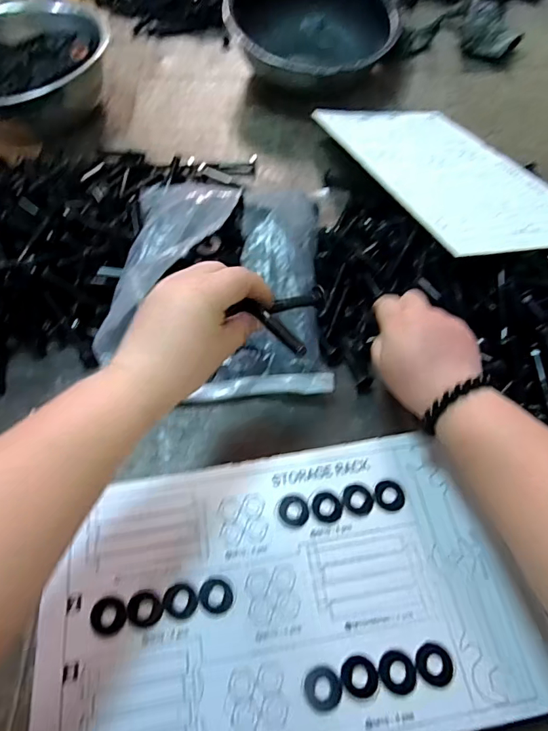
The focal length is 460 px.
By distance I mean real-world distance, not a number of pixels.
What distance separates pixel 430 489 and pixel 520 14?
83.7 cm

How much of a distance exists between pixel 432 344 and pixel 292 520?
0.17m

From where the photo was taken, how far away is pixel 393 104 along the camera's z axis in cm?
66.9

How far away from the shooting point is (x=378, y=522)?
0.35m

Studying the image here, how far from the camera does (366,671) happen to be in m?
0.31

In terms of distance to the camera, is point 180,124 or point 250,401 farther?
point 180,124

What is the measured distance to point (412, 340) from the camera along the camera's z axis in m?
0.34

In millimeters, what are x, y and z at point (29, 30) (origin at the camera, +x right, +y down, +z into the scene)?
(-369, -505, 670)

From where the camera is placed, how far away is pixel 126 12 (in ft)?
2.54

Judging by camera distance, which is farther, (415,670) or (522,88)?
(522,88)

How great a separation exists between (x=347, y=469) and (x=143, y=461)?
0.18 m

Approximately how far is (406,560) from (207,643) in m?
0.15

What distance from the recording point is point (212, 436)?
0.43m

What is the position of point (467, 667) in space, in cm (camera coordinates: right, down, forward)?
(12.7, 19.7, 30.6)

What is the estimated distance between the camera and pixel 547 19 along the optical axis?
73.2 centimetres

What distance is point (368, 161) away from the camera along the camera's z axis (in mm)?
492

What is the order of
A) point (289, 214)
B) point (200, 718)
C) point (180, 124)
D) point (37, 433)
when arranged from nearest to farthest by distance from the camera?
1. point (37, 433)
2. point (200, 718)
3. point (289, 214)
4. point (180, 124)

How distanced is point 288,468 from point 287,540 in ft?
0.18

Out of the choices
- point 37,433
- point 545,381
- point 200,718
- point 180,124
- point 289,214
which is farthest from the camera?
point 180,124

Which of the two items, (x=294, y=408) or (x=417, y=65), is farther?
(x=417, y=65)

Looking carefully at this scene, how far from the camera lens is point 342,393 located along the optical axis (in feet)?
1.47

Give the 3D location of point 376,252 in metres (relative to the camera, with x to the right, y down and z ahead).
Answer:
(0.105, -0.116, 0.464)

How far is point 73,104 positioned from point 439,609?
28.44 inches
